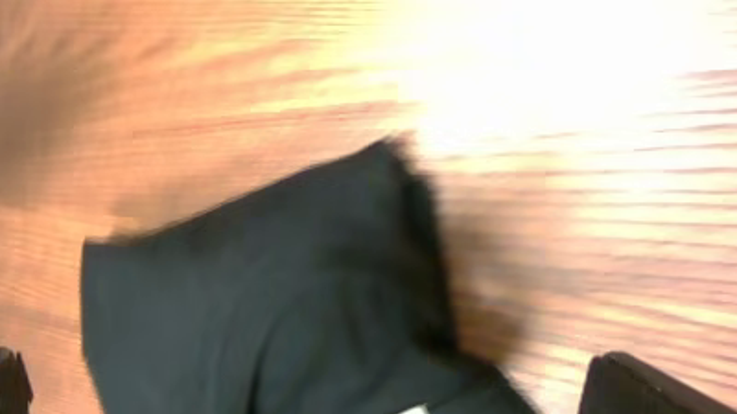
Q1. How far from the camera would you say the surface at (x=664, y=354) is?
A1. approx. 12.1in

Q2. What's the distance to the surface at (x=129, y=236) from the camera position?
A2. approx. 14.8in

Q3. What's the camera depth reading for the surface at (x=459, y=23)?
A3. approx. 12.4in

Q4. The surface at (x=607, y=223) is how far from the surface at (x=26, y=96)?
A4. approx. 14.6in

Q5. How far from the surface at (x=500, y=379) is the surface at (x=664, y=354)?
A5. approx. 3.2in

